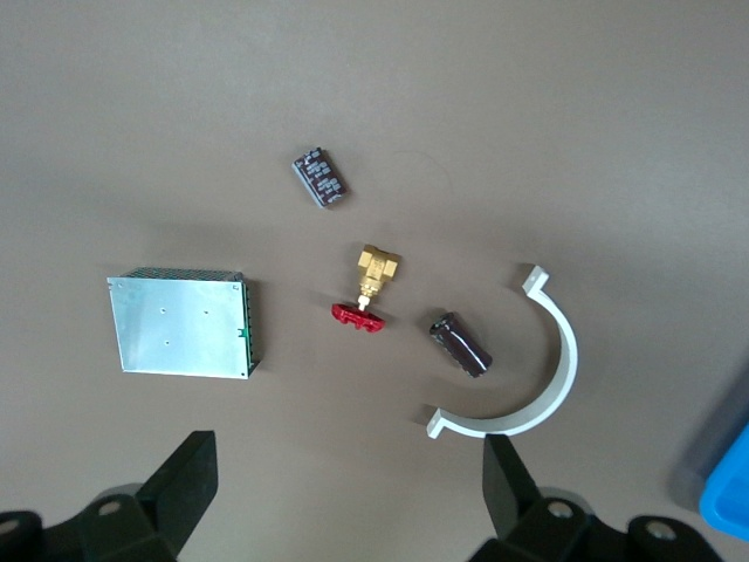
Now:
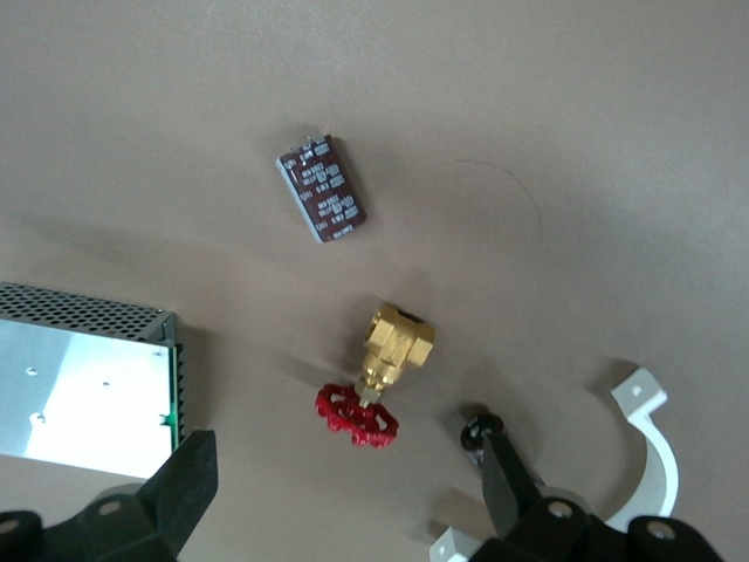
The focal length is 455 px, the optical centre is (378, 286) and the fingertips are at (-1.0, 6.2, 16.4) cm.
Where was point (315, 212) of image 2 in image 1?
[316, 189]
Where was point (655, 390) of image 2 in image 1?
[540, 273]
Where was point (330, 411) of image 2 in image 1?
[339, 311]
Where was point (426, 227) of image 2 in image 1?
[384, 194]
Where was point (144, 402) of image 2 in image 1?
[228, 321]
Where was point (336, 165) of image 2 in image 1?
[325, 162]
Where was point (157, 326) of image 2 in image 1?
[232, 276]
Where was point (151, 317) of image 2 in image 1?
[227, 274]
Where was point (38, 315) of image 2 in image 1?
[164, 277]
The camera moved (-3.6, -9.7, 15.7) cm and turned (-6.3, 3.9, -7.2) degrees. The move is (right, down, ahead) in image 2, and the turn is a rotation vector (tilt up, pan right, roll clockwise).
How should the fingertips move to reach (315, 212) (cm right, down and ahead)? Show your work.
Same point in image 1: (316, 189)
Lens distortion: small
With the camera's turn undone = (316, 189) rotated by (6.3, -3.9, 7.2) degrees = (298, 125)
Parallax in y = 125 − 212 = -87 px
Pixels from centre = 125 − 286 = -161 px
Depth = (focal length × move down − pixels from centre × move ahead) / parallax = (455 × (-9.7) − (-161) × 15.7) / (-87) = (-4413.5 − (-2527.7)) / (-87) = -1885.8 / (-87) = 21.7 cm
Right of the camera = (x − centre x) × depth / focal length = (315 − 378) × 21.7 / 455 = -3.0 cm
Down from the camera = (y − centre y) × depth / focal length = (212 − 286) × 21.7 / 455 = -3.5 cm
From the fingertips = (right, down, depth) − fingertips = (-3.0, -3.5, 21.7) − (-1.0, 6.2, 16.4) = (-2.0, -9.7, 5.3) cm
Between the fingers? no
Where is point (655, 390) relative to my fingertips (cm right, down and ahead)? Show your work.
Same point in image 1: (540, 273)
Lens distortion: small
With the camera's turn undone = (540, 273) rotated by (6.3, -3.9, 7.2) degrees = (510, 242)
Parallax in y = 242 − 390 = -148 px
Pixels from centre = 242 − 286 = -44 px
Depth = (focal length × move down − pixels from centre × move ahead) / parallax = (455 × (-9.7) − (-44) × 15.7) / (-148) = (-4413.5 − (-690.8)) / (-148) = -3722.7 / (-148) = 25.2 cm
Right of the camera ≈ 15.6 cm
Down from the camera ≈ 5.8 cm
From the fingertips = (right, down, depth) − fingertips = (15.6, 5.8, 25.2) − (-1.0, 6.2, 16.4) = (16.6, -0.4, 8.8) cm
Between the fingers? no
